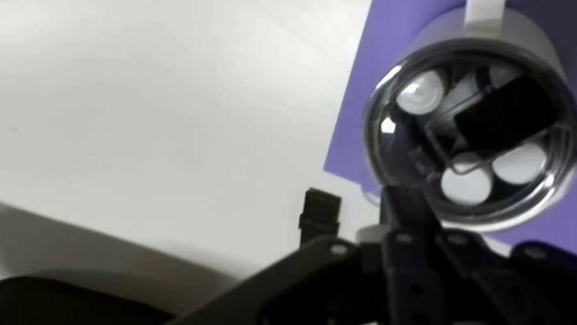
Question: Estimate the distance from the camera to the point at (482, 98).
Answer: Around 0.182 m.

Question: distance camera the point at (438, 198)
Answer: The camera is 0.208 m from the point at (438, 198).

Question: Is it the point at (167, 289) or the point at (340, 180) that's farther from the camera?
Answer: The point at (167, 289) is further away.

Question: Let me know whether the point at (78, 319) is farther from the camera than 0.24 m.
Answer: Yes

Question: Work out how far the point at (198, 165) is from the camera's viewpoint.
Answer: About 0.384 m.

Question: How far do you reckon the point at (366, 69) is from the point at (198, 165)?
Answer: Roughly 0.162 m in a straight line.

